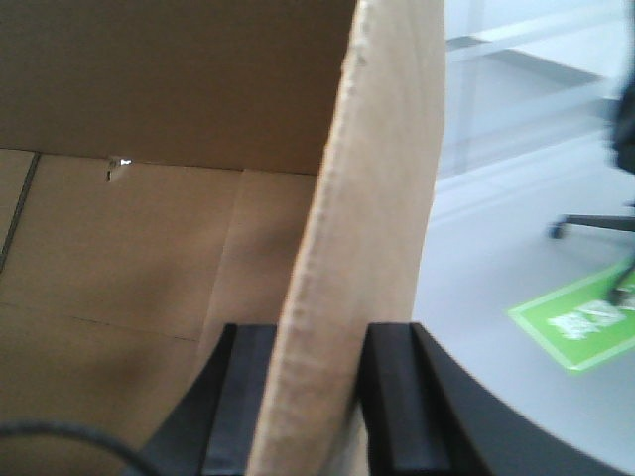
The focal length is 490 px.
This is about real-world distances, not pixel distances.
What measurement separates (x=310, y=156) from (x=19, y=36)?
0.169m

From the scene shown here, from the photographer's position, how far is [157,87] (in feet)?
0.901

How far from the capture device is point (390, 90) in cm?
11.0

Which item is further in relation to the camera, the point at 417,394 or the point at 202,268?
the point at 202,268

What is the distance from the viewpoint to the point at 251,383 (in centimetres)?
8.9

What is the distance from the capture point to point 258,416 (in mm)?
81

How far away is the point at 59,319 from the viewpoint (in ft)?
1.161

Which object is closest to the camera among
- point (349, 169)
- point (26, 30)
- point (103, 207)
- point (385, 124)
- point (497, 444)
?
point (497, 444)

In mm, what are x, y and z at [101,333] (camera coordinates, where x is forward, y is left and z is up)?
(347, 149, -78)

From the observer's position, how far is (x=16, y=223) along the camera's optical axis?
38.8 cm

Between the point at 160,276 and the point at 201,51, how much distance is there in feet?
0.591

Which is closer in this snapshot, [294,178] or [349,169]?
[349,169]

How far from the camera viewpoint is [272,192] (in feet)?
1.172

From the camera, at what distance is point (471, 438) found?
0.069 meters

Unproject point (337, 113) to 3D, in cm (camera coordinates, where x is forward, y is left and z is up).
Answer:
(8.7, -0.4, 1.9)

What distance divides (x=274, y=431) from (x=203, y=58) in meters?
0.201

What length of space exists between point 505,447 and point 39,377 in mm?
359

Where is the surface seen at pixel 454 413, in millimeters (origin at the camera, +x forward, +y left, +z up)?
(76, -21, -29)

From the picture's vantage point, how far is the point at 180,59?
0.242m

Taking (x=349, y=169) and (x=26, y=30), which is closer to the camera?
(x=349, y=169)

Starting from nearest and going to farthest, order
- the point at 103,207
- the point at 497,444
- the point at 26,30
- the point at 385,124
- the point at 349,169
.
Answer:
the point at 497,444, the point at 349,169, the point at 385,124, the point at 26,30, the point at 103,207

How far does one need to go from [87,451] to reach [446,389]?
318 millimetres

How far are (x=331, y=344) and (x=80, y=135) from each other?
0.326m
